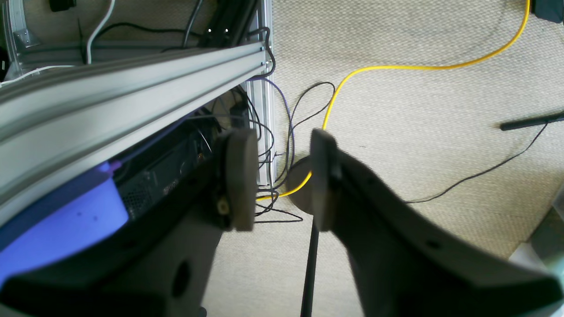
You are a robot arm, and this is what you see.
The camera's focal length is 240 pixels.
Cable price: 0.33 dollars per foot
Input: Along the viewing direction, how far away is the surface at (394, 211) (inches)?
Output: 2.6
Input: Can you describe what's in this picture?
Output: Two dark gripper fingers hang over a beige carpeted floor with a yellow cable and thin dark wires running across it, beside a metal frame and a blue object on the left.
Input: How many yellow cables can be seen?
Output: Just one
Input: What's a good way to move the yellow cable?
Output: Lift it gently, without tugging
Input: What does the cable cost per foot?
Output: 0.33 dollars
